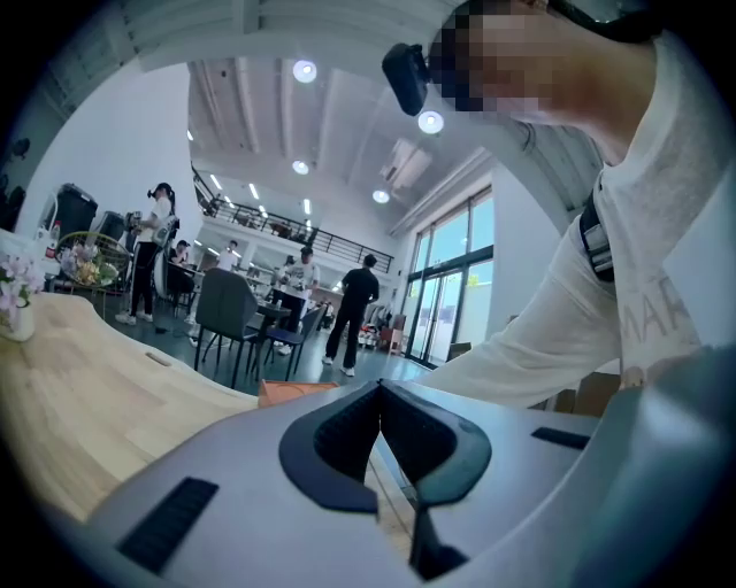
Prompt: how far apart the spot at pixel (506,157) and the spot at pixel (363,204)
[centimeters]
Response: I'd say 564.5 cm.

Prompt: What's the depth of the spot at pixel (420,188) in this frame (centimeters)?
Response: Maybe 497.9 cm.

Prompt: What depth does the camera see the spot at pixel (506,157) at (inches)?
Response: Approximately 42.4 in.

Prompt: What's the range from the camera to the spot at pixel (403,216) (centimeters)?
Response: It's roughly 646.8 cm from the lens.

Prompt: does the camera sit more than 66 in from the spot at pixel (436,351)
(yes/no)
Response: Yes

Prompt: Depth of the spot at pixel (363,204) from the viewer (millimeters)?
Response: I'd say 6082 mm.

